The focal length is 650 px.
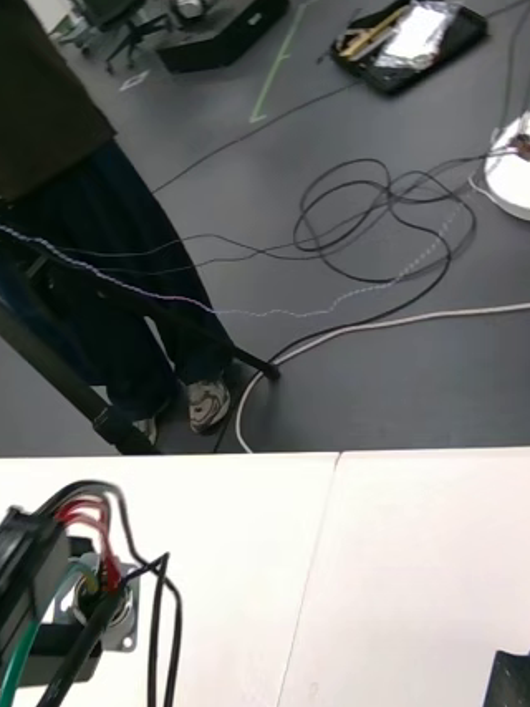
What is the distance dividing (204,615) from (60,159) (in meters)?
1.007

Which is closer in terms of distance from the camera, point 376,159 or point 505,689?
point 505,689

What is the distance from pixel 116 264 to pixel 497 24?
72.43 inches

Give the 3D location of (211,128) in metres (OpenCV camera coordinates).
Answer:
(-0.261, -1.085, 3.122)

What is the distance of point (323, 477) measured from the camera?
547 millimetres

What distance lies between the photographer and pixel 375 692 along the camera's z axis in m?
0.413

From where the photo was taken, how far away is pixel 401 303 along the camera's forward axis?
1720 millimetres

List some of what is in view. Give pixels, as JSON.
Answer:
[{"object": "plug", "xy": [14, 577]}]

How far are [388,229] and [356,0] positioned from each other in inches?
76.31

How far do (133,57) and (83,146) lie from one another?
147.13 inches

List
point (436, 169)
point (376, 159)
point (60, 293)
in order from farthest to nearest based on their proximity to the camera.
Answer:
point (376, 159)
point (436, 169)
point (60, 293)

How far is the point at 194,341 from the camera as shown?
1742 mm

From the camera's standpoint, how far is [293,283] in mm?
2000

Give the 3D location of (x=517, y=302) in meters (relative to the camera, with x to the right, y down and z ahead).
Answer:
(0.573, -0.117, 1.541)

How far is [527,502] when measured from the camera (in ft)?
1.479

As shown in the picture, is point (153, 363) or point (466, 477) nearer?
point (466, 477)

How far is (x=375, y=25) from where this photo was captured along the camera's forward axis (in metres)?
2.805

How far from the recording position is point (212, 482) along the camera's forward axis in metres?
0.603
